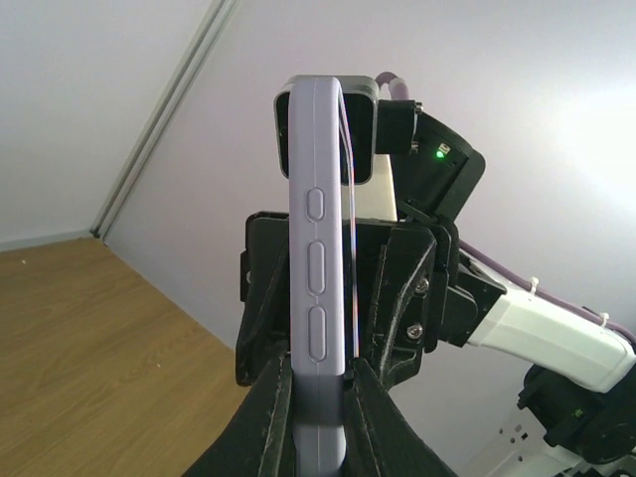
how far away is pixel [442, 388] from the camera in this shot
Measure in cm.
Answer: 76.1 centimeters
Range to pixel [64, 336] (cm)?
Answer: 55.9 centimeters
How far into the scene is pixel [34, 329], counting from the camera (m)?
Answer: 0.539 meters
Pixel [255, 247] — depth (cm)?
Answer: 15.8 centimeters
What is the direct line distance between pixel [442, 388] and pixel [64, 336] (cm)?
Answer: 66.3 centimeters
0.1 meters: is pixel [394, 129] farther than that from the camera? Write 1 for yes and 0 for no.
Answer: 1
